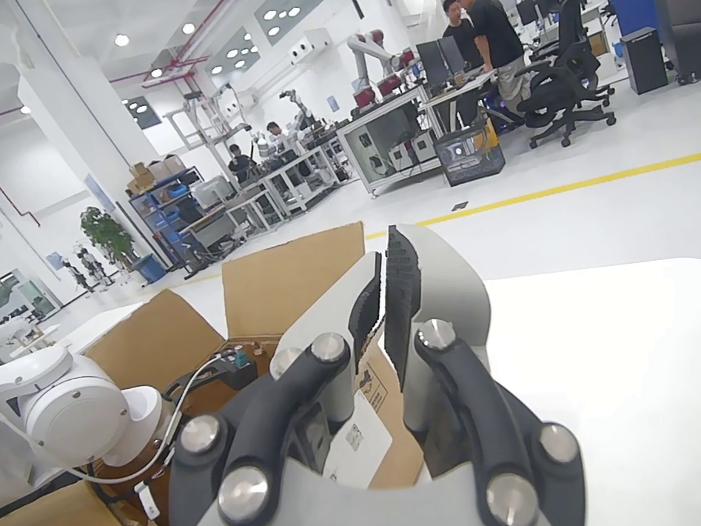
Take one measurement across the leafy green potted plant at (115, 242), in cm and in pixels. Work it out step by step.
Physical span ≈ 85.4 cm
Endpoints: (83, 212), (134, 261)
Span in pixels = √((134 - 83)² + (261 - 212)²) = 71 px
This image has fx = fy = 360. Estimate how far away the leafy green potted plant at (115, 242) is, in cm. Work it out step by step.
Depth = focal length × physical span / span in pixels = 360 × 85.4 / 71 = 433.0 cm
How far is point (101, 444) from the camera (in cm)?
31.2
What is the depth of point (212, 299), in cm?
359.9
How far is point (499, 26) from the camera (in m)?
2.783
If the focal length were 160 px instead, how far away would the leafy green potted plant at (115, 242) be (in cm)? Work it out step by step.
Depth = focal length × physical span / span in pixels = 160 × 85.4 / 71 = 192.5 cm
